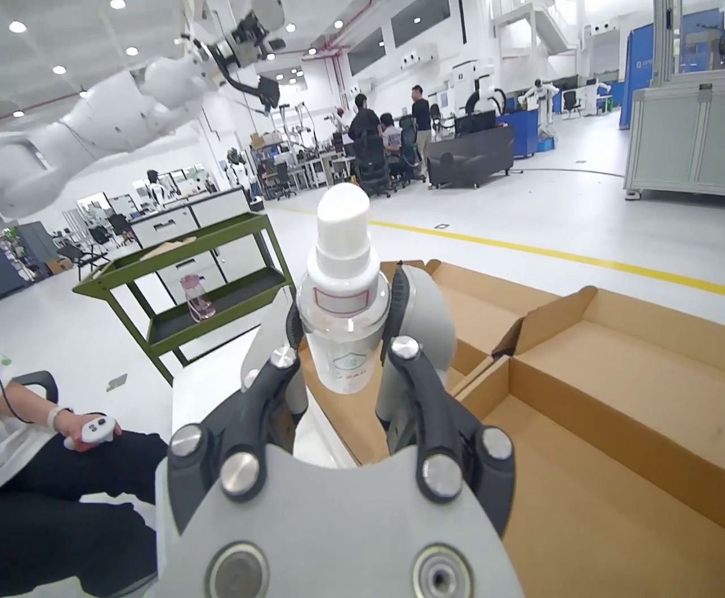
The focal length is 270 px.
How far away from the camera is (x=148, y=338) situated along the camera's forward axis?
1.059 m

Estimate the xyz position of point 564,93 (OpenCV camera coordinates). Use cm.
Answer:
(355.8, -323.2, 420.3)

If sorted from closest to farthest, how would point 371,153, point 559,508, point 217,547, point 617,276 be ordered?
point 217,547
point 559,508
point 617,276
point 371,153

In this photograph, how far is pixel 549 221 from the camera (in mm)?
1918

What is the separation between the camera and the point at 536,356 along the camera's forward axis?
327mm

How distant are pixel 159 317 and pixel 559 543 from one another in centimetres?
151.7

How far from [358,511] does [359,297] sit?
0.198ft

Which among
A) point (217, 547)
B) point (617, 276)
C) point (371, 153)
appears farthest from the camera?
point (371, 153)

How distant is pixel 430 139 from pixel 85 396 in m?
4.540

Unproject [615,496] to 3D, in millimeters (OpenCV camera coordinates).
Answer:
(257, 207, 231)

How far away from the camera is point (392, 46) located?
5439 mm

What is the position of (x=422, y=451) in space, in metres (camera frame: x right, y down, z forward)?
(0.016, 0.039, 0.061)

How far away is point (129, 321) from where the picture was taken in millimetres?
941

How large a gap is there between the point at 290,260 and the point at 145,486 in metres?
2.243

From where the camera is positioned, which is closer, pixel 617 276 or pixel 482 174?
pixel 617 276

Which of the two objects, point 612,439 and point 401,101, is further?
point 401,101

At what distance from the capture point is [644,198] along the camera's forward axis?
181.2 cm

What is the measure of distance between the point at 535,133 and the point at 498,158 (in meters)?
0.935

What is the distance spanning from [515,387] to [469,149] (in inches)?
125.26

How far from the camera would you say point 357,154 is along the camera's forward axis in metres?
3.664

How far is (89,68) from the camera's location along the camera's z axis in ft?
14.657

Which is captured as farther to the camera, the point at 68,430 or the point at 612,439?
the point at 68,430

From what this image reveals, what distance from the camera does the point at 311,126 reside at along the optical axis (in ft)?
18.665
